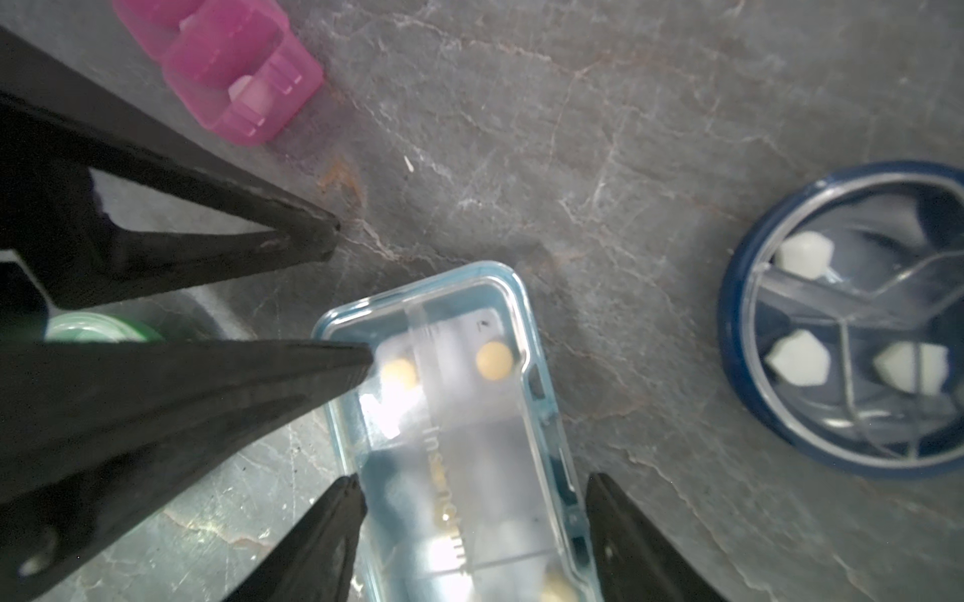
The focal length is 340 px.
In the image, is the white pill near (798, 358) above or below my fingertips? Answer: Above
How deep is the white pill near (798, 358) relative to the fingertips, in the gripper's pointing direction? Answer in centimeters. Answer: 1.5 cm
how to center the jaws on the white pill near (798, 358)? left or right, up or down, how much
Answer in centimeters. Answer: Right: 9.0 cm, then up: 3.2 cm
